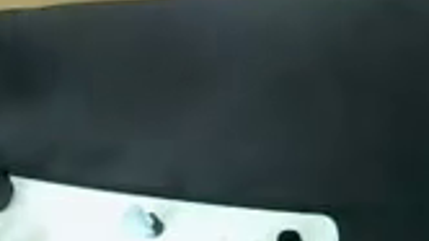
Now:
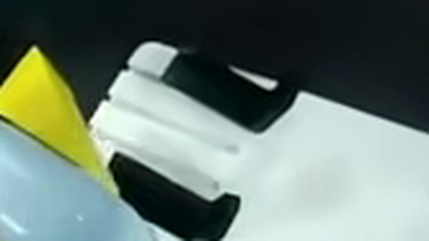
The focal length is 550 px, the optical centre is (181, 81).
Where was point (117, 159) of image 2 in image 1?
out of view
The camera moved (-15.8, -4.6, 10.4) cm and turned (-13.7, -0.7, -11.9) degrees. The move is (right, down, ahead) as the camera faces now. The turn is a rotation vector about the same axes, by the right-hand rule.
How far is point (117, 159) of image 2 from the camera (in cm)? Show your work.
Same point in image 1: out of view, so can't triangulate
Depth by eye ≈ 24.2 cm
